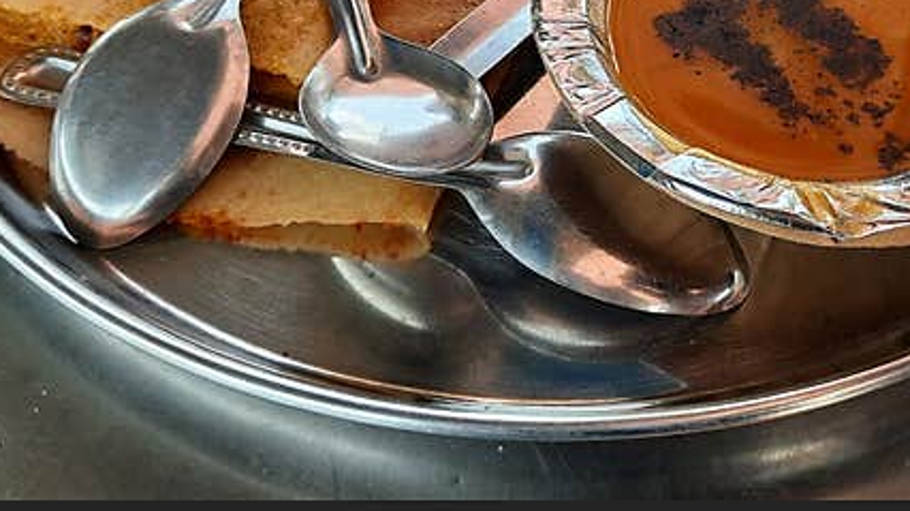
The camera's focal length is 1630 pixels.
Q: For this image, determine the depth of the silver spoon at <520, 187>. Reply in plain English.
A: 33.9 cm from the camera.
